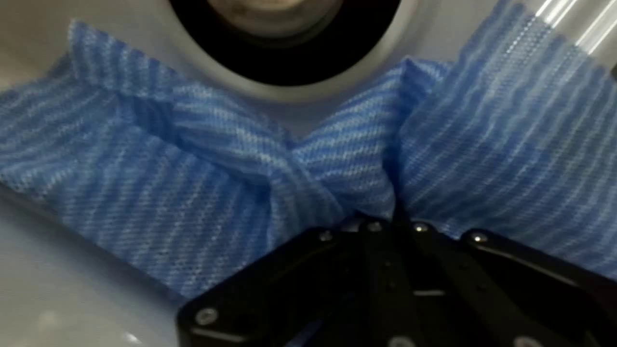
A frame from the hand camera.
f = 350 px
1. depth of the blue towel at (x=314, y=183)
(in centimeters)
13.8 centimeters.
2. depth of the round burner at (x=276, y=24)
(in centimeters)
14.3 centimeters.
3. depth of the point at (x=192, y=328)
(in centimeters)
8.0 centimeters.
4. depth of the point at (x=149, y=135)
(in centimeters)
15.2 centimeters.
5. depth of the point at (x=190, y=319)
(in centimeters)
8.3 centimeters.
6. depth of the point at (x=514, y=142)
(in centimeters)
13.4 centimeters.
